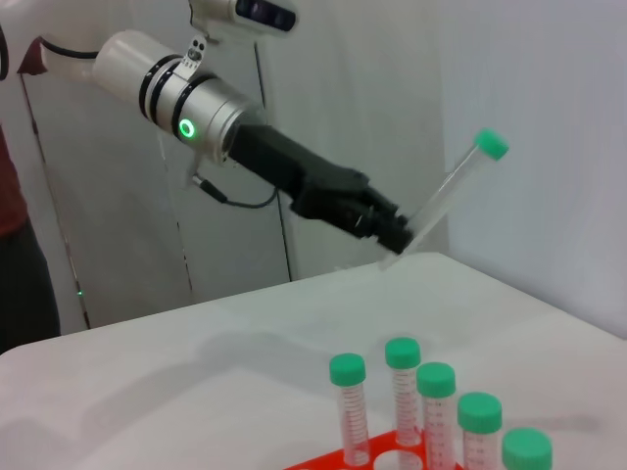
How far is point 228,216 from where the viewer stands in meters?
2.40

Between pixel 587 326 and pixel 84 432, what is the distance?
0.51m

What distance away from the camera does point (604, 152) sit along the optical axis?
1.948 feet

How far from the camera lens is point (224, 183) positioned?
2.35 metres

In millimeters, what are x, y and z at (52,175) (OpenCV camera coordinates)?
(-966, -220, 2161)

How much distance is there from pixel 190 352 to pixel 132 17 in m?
1.71

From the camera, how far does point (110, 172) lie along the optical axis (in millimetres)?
2214

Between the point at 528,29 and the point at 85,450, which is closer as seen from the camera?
the point at 85,450

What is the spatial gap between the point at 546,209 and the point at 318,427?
14.63 inches

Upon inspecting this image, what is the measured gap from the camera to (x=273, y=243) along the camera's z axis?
2487 mm

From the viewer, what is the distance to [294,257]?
7.932ft

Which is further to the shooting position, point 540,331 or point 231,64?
point 231,64

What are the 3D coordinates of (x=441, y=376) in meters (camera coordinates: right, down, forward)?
(0.067, 0.077, 0.328)

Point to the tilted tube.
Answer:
(447, 196)

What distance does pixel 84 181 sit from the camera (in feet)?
7.21

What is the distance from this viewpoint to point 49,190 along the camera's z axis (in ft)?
7.13

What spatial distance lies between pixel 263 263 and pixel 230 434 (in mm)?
1994

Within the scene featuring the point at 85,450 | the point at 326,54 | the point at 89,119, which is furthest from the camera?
the point at 89,119
